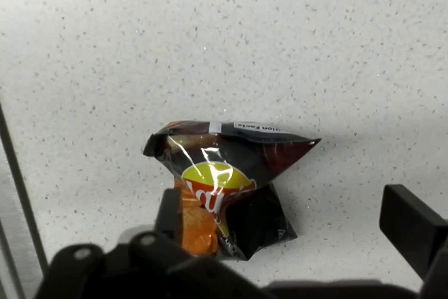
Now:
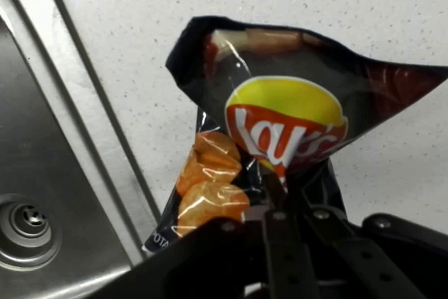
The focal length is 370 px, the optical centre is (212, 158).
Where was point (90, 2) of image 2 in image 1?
[26, 108]
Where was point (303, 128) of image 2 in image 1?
moved
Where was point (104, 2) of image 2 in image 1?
[40, 111]
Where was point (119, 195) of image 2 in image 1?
[23, 286]
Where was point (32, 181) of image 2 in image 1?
out of view
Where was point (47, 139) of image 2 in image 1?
out of view
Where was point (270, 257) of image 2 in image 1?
on the gripper
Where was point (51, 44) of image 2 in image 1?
out of view
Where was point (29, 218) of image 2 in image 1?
out of view
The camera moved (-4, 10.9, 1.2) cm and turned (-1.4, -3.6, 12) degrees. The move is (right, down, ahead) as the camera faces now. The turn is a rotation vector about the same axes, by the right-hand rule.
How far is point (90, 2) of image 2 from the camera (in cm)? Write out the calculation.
In image 1: (26, 108)
Lens distortion: small
Corrected for the turn = (26, 108) rotated by (1.4, 3.6, -12) degrees = (47, 137)
Shift in y = 137 − 2 = 135 px
Pixels from centre = 137 − 158 = -21 px
Depth = (focal length × move down − pixels from centre × move ahead) / shift = (370 × 10.9 − (-21) × 1.2) / 135 = (4033 − (-25.2)) / 135 = 4058.2 / 135 = 30.1 cm
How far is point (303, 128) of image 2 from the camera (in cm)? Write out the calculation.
In image 1: it moved, so can't triangulate
Depth ≈ 14.4 cm
